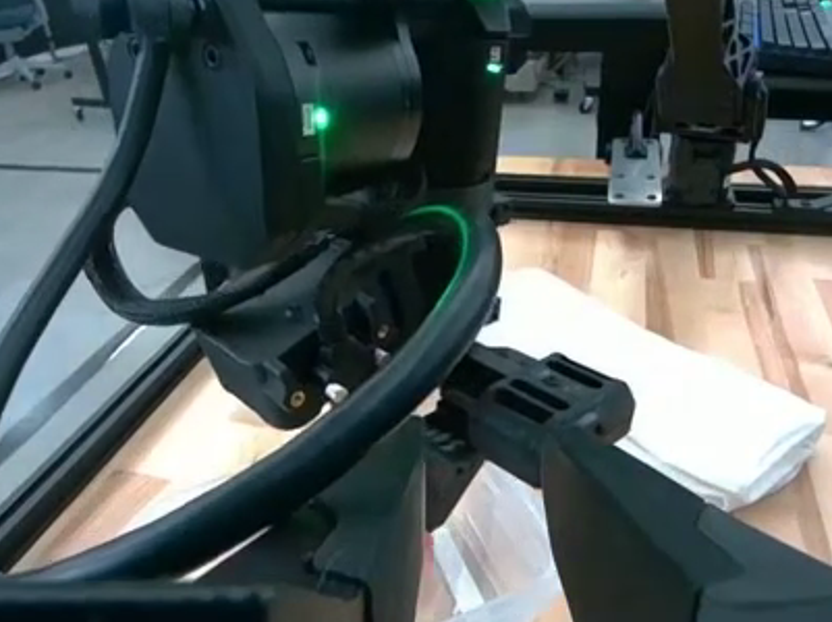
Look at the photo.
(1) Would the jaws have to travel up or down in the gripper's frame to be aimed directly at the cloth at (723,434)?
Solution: down
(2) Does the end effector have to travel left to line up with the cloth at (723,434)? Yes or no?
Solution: No
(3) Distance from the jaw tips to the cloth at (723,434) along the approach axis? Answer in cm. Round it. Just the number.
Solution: 22
